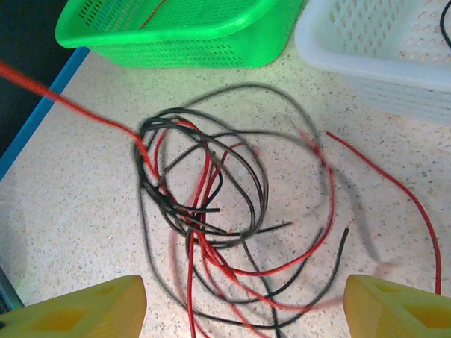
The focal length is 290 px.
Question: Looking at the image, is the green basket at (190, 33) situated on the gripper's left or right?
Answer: From what I can see, left.

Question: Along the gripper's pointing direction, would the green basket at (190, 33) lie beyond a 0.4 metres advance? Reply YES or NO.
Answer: NO.

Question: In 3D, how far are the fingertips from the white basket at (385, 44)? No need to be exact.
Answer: The fingertips are 28 centimetres from the white basket at (385, 44).

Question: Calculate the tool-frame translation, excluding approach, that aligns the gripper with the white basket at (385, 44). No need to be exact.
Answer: The in-plane displacement from the gripper axis to the white basket at (385, 44) amounts to 14 centimetres right and 7 centimetres up.

